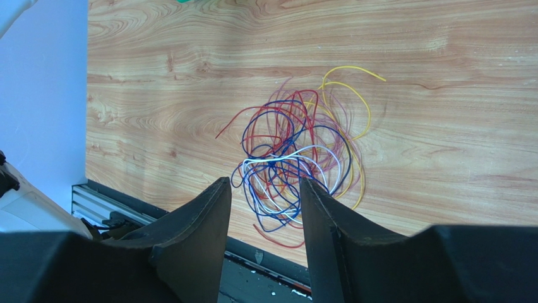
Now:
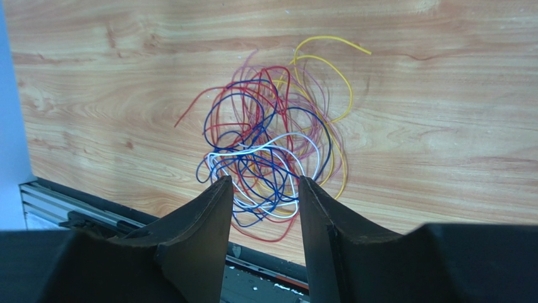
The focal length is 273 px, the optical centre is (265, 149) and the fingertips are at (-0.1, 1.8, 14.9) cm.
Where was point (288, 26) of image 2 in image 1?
[319, 59]
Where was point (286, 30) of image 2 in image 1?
[317, 62]
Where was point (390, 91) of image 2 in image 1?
[404, 115]
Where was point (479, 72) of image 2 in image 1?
[482, 100]
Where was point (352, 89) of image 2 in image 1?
[370, 112]
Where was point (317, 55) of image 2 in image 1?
[343, 82]
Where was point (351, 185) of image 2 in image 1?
[368, 197]
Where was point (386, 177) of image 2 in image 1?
[400, 191]
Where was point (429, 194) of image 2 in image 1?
[439, 208]
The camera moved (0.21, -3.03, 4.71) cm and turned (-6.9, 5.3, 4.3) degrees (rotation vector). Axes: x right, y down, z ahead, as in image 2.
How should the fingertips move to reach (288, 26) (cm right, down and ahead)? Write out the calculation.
Same point in image 1: (319, 59)
Lens distortion: small
With the camera's turn undone = (319, 59) rotated by (6.9, -5.3, -4.3) degrees = (287, 19)
Shift in y = 19 - 26 = -7 px, too small to triangulate
Estimated depth ≈ 29.1 cm
Right of the camera = (x - centre x) · depth / focal length = (288 - 265) · 29.1 / 273 = 2.5 cm
Down from the camera = (y - centre y) · depth / focal length = (26 - 149) · 29.1 / 273 = -13.1 cm
From the fingertips = (right, down, depth) - fingertips = (2.5, -13.1, 29.1) - (-0.1, 1.8, 14.9) = (2.6, -14.9, 14.2) cm
Between the fingers? no
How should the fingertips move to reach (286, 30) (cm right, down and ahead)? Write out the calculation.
Same point in image 1: (317, 62)
Lens distortion: small
With the camera's turn undone = (317, 62) rotated by (6.9, -5.3, -4.3) degrees = (285, 23)
Shift in y = 23 - 30 = -7 px, too small to triangulate
Estimated depth ≈ 29.3 cm
Right of the camera = (x - centre x) · depth / focal length = (286 - 265) · 29.3 / 273 = 2.3 cm
Down from the camera = (y - centre y) · depth / focal length = (30 - 149) · 29.3 / 273 = -12.8 cm
From the fingertips = (right, down, depth) - fingertips = (2.3, -12.8, 29.3) - (-0.1, 1.8, 14.9) = (2.4, -14.6, 14.4) cm
Between the fingers? no
